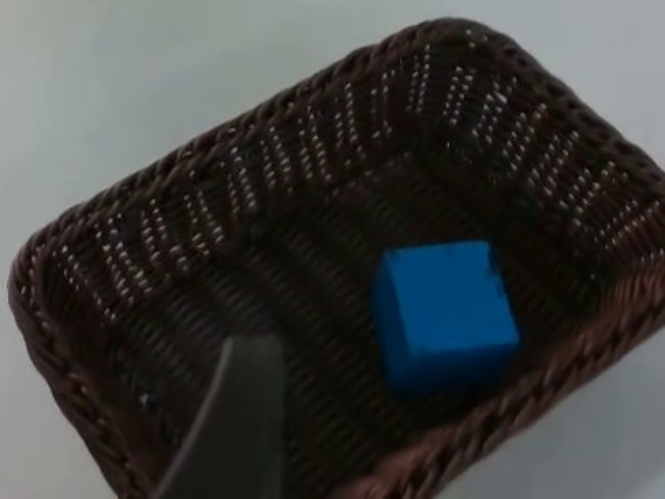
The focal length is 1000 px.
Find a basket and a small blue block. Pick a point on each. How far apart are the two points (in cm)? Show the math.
Basket: pixel (438, 135), depth ≈ 56.7 cm
Small blue block: pixel (445, 326), depth ≈ 43.9 cm
Gap in the image plane ≈ 8.7 cm
Depth gap = 56.7 - 43.9 = 12.8 cm
Distance = sqrt(gap in the image plane^2 + depth gap^2) = sqrt(8.7^2 + 12.8^2) = 15.5 cm
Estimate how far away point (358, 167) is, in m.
0.554
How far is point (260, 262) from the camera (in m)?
0.522
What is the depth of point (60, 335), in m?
0.433
